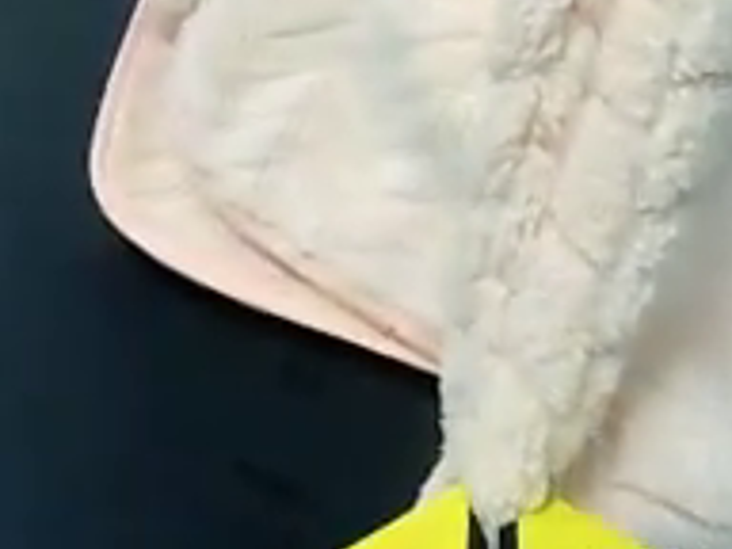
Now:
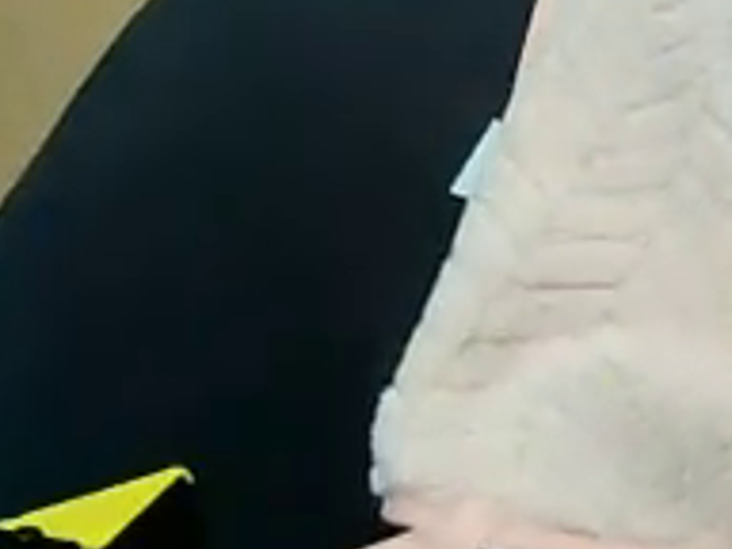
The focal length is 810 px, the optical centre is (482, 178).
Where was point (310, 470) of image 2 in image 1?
[32, 193]
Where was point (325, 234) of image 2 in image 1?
[59, 6]
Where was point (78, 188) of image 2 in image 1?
out of view
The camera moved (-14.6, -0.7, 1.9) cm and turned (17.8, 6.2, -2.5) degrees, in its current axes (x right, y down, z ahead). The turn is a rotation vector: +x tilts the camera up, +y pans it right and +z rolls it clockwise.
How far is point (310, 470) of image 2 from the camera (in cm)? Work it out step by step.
Same point in image 1: (32, 193)
Lens distortion: too large to triangulate
Depth: about 21.4 cm
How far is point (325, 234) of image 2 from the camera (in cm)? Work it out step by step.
Same point in image 1: (59, 6)
Lens distortion: too large to triangulate
Depth: about 25.3 cm
